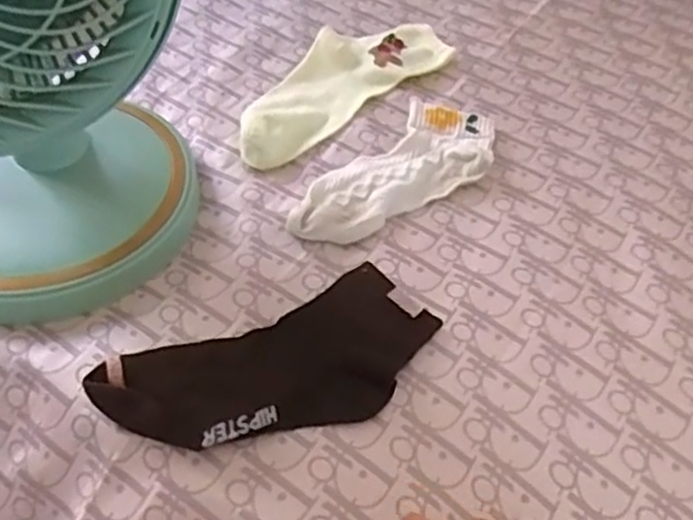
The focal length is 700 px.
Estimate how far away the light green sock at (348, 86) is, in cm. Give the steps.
Opposite edges: (239, 151), (433, 30)
True span ≈ 19.9 cm
Apparent span = √((433 − 239)² + (151 − 30)²) = 229 px
Distance from the camera = focal length × true span / apparent span = 700 × 19.9 / 229 = 60.8 cm
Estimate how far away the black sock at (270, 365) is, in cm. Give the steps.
Opposite edges: (128, 430), (433, 315)
True span ≈ 20.4 cm
Apparent span = √((433 − 128)² + (430 − 315)²) = 326 px
Distance from the camera = focal length × true span / apparent span = 700 × 20.4 / 326 = 43.8 cm
